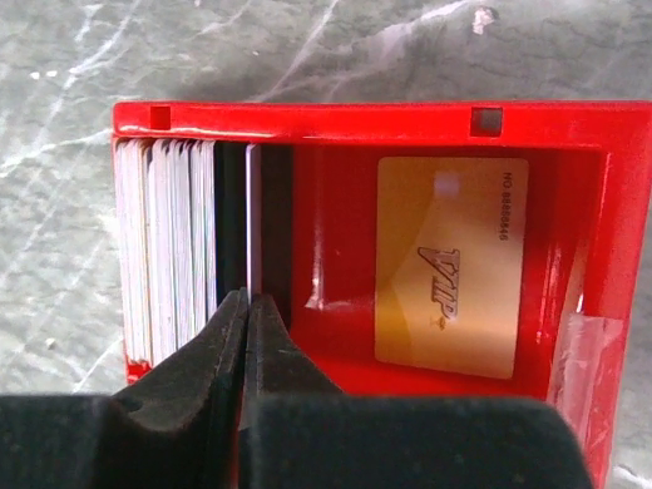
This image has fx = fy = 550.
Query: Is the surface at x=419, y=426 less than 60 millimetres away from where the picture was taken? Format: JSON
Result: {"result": true}
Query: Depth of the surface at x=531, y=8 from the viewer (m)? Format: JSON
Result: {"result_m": 0.192}
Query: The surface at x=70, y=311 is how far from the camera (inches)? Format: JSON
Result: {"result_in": 11.1}
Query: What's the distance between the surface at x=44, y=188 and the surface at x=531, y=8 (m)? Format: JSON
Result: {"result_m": 0.236}
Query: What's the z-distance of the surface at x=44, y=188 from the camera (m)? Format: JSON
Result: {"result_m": 0.270}
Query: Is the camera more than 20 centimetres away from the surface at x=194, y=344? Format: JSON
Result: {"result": false}
